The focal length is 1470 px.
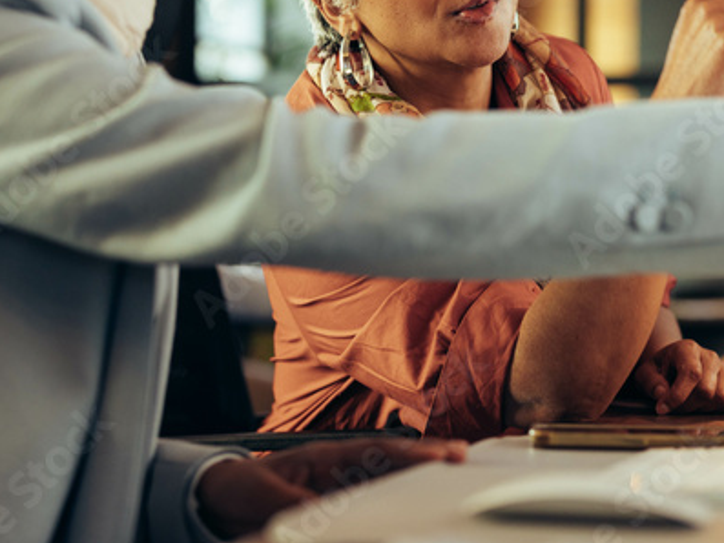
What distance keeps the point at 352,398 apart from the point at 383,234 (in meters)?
0.80

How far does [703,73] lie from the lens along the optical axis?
131cm

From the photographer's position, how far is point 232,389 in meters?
1.69

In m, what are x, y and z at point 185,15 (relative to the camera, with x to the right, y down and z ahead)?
(-0.71, -1.03, 5.97)

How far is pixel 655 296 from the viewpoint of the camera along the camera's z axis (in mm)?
1297

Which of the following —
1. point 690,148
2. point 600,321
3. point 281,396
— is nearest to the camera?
point 690,148

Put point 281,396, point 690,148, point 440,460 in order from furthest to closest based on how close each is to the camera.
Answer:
point 281,396 → point 440,460 → point 690,148

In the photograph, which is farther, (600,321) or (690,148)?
(600,321)

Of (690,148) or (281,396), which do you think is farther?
(281,396)

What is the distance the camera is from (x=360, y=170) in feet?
2.51

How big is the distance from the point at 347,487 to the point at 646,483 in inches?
9.3

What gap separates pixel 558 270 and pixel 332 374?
0.82 meters

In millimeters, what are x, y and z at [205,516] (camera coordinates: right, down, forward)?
(-99, 156, 953)

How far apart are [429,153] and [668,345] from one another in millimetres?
751

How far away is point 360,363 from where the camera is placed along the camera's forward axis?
1.50 m

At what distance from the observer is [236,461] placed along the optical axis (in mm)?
973

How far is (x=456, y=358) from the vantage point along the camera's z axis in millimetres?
1367

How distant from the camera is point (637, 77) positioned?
6.79 m

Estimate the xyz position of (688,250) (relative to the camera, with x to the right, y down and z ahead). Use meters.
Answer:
(0.17, -0.01, 0.75)

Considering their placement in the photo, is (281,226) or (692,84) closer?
(281,226)

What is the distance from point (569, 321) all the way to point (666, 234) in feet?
1.74

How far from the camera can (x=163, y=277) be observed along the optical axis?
916 millimetres

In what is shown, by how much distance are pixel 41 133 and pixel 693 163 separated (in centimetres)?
35
